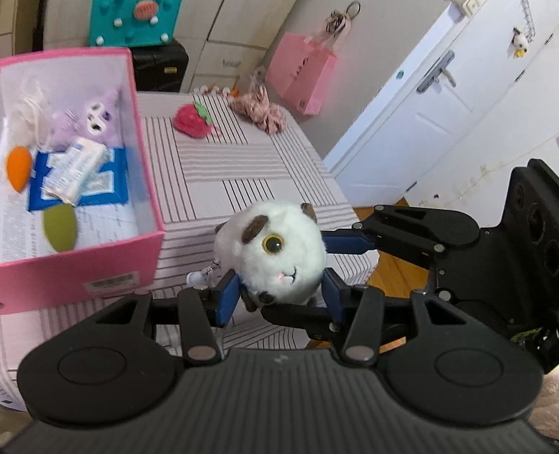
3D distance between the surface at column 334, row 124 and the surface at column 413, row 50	422mm.
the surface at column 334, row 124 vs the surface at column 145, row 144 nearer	The surface at column 145, row 144.
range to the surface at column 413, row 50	637mm.
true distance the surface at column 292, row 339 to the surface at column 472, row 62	1202mm.
